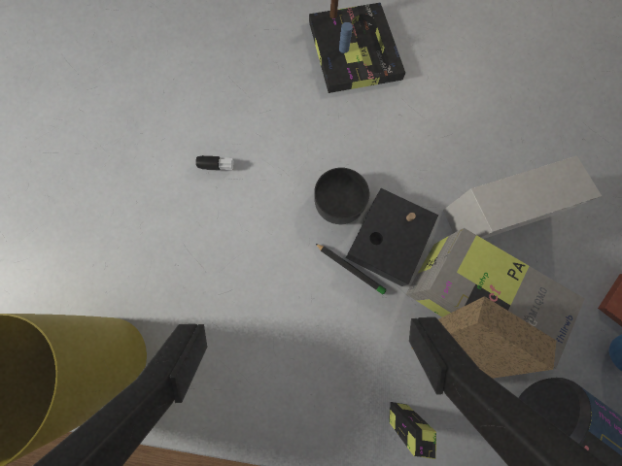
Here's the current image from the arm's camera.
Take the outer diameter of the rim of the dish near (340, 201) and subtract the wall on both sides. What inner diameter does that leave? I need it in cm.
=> 6
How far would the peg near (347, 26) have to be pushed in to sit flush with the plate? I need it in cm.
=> 3
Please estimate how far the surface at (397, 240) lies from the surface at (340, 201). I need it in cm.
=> 8
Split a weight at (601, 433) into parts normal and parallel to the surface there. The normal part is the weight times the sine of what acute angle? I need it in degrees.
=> 79
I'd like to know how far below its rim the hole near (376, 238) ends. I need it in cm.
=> 2
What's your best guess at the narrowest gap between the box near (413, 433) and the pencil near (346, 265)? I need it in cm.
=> 10
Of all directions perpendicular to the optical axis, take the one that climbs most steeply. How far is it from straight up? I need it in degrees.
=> 75
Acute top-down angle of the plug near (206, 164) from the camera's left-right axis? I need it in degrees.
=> 3
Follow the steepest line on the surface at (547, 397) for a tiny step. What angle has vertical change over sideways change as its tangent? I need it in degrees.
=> 90
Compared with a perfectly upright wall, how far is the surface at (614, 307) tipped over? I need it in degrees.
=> 89
